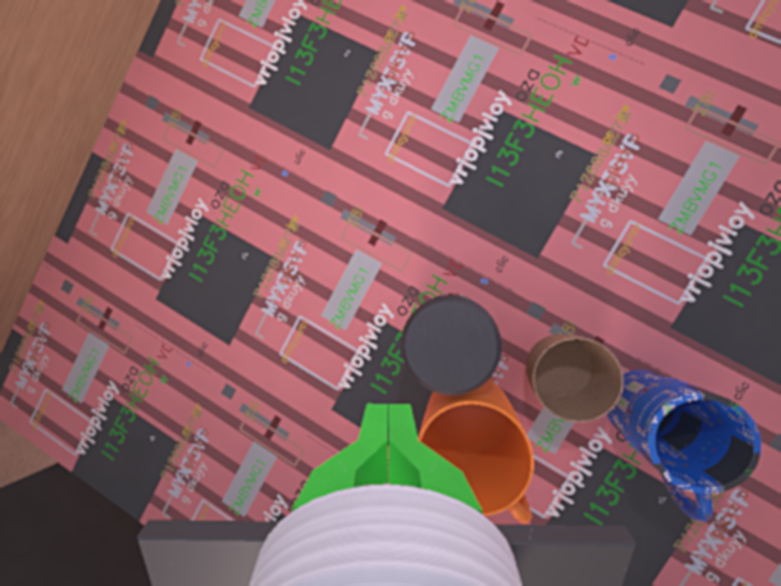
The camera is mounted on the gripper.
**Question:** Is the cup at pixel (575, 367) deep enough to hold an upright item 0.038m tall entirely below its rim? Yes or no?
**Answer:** yes

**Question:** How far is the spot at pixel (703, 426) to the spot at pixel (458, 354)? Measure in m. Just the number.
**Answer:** 0.220

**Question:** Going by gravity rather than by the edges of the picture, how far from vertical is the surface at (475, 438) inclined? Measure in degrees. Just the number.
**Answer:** 90

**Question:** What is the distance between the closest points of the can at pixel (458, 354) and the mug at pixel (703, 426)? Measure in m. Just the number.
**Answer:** 0.115

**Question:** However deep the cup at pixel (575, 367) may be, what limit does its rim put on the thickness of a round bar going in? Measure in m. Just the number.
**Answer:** 0.066

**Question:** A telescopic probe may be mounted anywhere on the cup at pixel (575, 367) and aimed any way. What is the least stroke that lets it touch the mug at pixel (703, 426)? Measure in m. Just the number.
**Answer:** 0.013

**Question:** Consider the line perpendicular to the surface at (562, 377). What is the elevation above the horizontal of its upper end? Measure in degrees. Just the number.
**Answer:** 90

